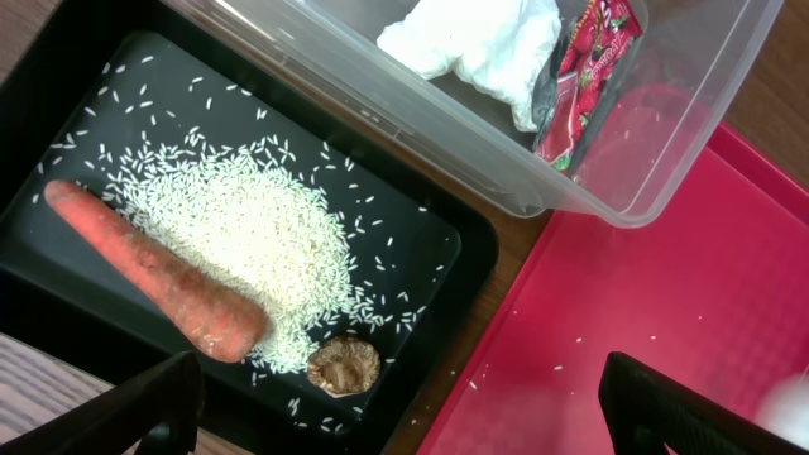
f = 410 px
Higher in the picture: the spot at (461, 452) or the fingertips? The fingertips.
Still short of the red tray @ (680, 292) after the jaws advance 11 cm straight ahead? Yes.
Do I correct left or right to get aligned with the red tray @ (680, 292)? Right.
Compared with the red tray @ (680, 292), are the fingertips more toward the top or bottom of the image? Bottom.
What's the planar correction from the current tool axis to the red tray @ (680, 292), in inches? Right by 8.6 in / down by 4.5 in.
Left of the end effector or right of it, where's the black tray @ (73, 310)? Left.
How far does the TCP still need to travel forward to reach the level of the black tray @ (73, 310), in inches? 4.9 in.
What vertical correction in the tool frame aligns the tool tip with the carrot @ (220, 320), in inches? Down by 2.8 in.
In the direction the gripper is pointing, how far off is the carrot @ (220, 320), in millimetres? 109 mm.
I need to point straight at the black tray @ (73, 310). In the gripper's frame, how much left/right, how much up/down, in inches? Left by 7.7 in / down by 3.0 in.
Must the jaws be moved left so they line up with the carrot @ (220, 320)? Yes.
